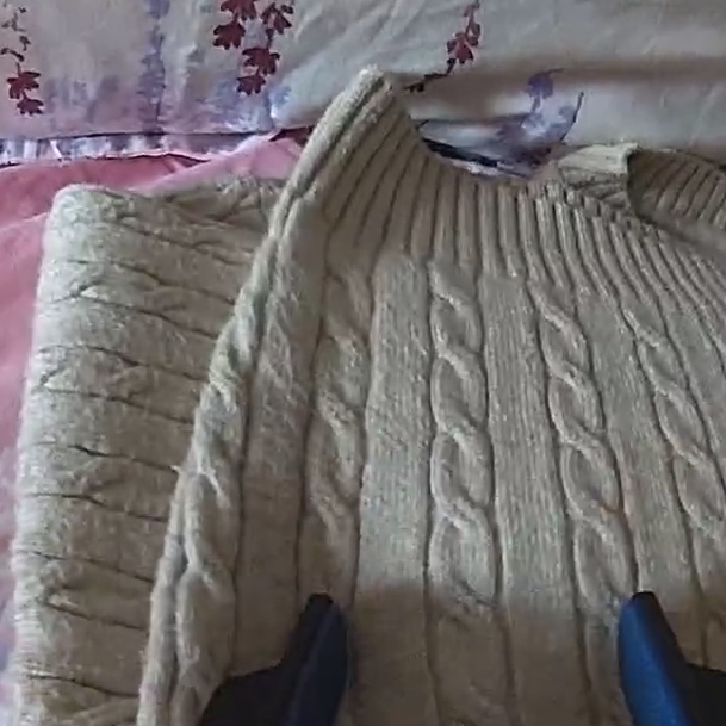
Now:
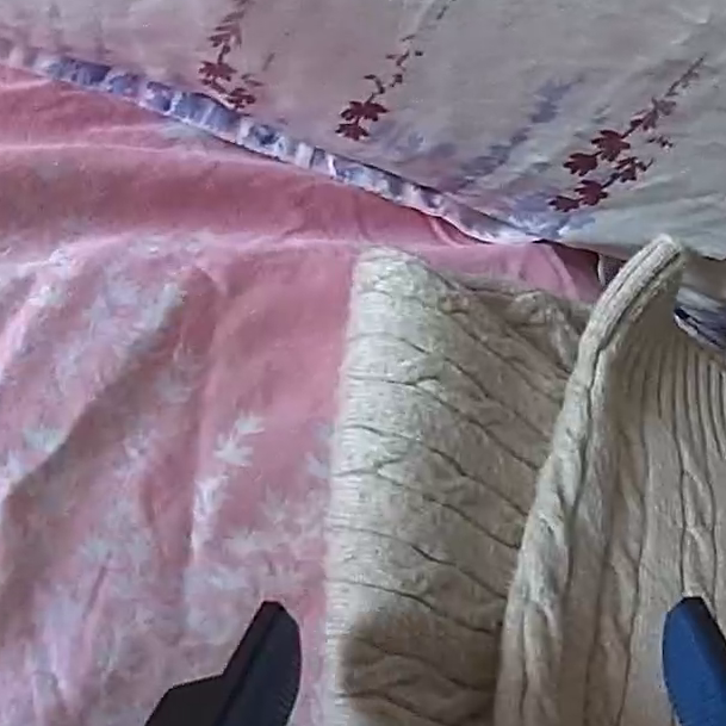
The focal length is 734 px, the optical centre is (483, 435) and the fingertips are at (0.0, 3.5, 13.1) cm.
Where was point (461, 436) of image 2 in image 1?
[127, 328]
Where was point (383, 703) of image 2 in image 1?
[45, 611]
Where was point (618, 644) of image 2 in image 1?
[338, 507]
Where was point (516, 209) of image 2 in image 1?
[221, 112]
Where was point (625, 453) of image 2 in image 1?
[334, 295]
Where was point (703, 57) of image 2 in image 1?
out of view
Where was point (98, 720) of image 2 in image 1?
out of view
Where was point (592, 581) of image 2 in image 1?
[286, 440]
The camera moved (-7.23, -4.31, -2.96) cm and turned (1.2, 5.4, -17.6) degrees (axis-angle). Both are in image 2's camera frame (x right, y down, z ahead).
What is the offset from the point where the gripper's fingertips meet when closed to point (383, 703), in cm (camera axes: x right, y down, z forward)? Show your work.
Match in image 1: (45, 611)
Lens distortion: too large to triangulate
Depth ≈ 12.7 cm
Right of the camera ≈ -1.8 cm
Down from the camera ≈ 4.9 cm
Offset = (right, down, depth) - fingertips = (-1.8, 4.9, 12.7) - (0.0, 3.5, 13.1) = (-1.8, 1.4, -0.4) cm
Between the fingers? maybe
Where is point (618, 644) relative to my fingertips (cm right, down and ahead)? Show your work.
Match in image 1: (338, 507)
Lens distortion: small
Without the rotation = (338, 507) rotated by (-1.2, -5.4, 17.6) degrees = (247, 465)
Parallax in x = 247 - 618 = -371 px
Pixels from centre = 247 - 483 = -236 px
Depth = (focal length * move right - pixels from centre * move ahead) / parallax = (734 * (-7.23) - (-236) * (-2.96)) / (-371) = (-5306.82 - 698.56) / (-371) = -6005.38 / (-371) = 16.2 cm
Right of the camera ≈ 3.1 cm
Down from the camera ≈ 4.8 cm
Offset = (right, down, depth) - fingertips = (3.1, 4.8, 16.2) - (0.0, 3.5, 13.1) = (3.1, 1.3, 3.1) cm
Between the fingers? no
